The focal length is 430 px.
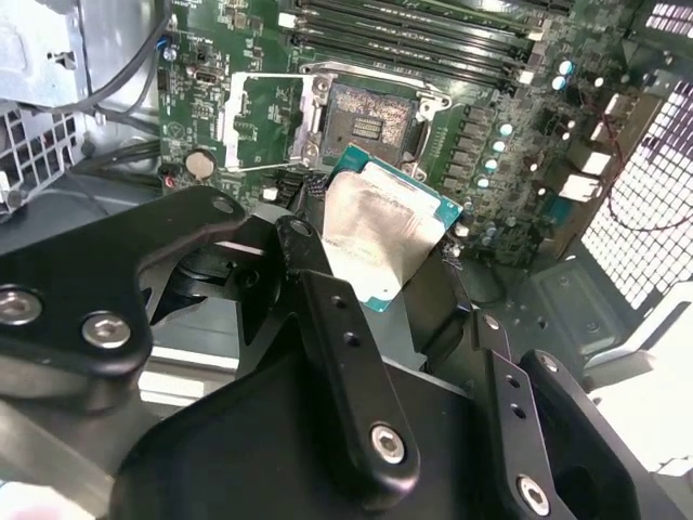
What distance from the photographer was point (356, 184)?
0.449 ft

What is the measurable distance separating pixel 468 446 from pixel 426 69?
252 millimetres

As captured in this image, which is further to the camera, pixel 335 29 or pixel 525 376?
pixel 335 29

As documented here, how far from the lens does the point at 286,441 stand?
0.063 meters

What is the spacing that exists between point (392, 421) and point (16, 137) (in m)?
0.289

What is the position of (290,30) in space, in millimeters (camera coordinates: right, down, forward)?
(-32, -138, 259)

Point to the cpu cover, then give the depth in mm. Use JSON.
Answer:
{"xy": [258, 116], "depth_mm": 296}

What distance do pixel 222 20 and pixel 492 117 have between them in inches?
7.29

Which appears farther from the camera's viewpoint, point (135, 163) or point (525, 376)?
point (135, 163)

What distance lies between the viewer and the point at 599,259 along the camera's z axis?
282 millimetres

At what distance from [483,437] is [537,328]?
235mm

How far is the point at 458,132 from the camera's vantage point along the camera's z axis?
0.298 meters

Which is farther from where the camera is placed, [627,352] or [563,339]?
[563,339]

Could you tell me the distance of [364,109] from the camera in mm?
287

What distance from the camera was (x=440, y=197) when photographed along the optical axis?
0.462ft

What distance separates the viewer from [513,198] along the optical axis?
327 millimetres

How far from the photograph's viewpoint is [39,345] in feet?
0.179

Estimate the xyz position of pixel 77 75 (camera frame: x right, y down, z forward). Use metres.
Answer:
(-0.131, -0.090, 0.208)
